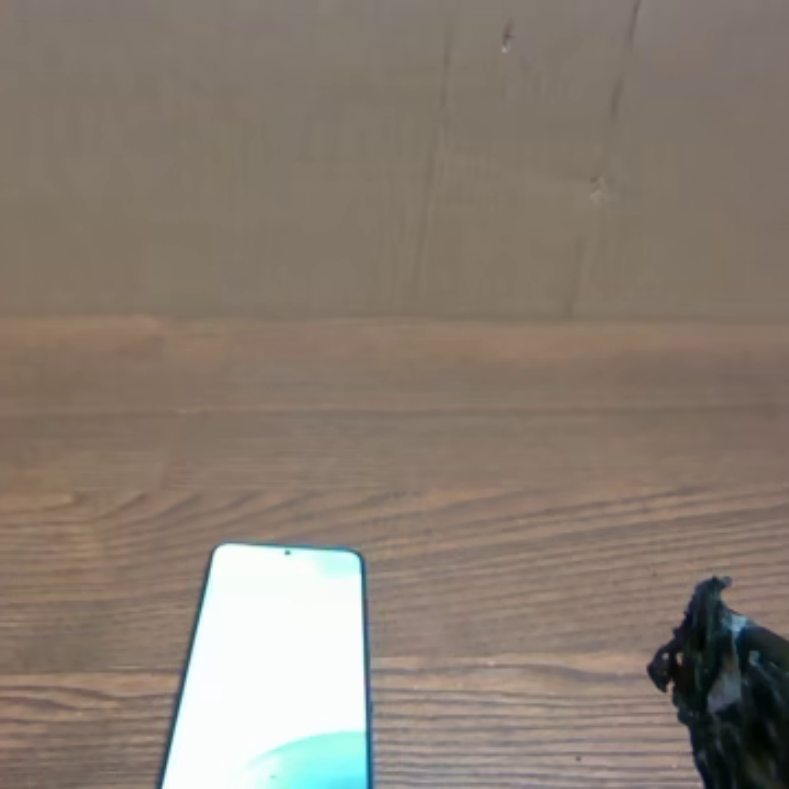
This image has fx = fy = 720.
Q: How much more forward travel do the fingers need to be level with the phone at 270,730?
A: 4.4 in
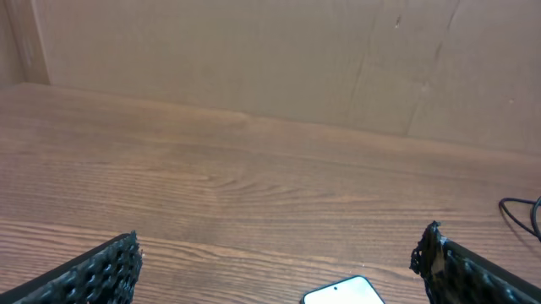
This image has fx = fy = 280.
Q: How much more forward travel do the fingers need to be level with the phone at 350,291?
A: 4.2 in
